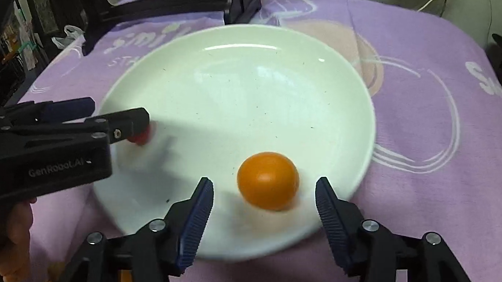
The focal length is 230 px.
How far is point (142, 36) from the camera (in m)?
0.33
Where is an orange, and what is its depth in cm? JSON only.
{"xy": [267, 181], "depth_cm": 12.8}
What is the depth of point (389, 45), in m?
0.25
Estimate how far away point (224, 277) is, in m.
0.12
